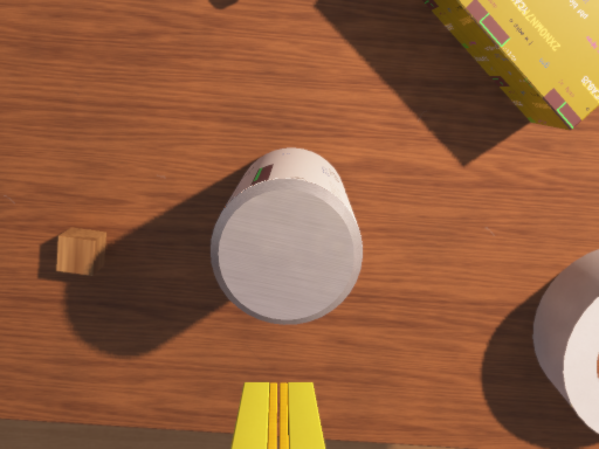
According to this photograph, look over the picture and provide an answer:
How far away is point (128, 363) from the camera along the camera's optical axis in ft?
1.326

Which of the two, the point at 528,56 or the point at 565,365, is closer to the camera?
the point at 528,56

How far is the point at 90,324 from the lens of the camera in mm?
398

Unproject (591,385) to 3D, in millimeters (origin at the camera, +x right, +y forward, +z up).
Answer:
(170, 353, -94)

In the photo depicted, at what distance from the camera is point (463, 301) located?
0.392 meters

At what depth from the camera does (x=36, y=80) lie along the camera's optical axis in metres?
0.361

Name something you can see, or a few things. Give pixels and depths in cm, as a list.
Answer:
- block (81, 251): 36.3 cm
- can (287, 240): 25.7 cm

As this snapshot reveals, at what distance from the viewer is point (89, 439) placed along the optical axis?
4.809 ft

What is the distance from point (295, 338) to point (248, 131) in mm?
138

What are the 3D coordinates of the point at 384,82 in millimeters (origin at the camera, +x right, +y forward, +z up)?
(50, 360, 84)

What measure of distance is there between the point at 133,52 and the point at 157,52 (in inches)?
0.54

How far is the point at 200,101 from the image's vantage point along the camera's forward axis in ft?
1.192

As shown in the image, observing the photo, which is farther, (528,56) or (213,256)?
(528,56)

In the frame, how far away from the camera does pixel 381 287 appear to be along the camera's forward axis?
1.280 ft

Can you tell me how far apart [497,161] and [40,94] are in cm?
27.9

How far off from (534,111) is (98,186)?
26.1 centimetres

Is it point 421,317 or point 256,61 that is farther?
point 421,317

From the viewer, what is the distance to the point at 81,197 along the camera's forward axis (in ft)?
1.239
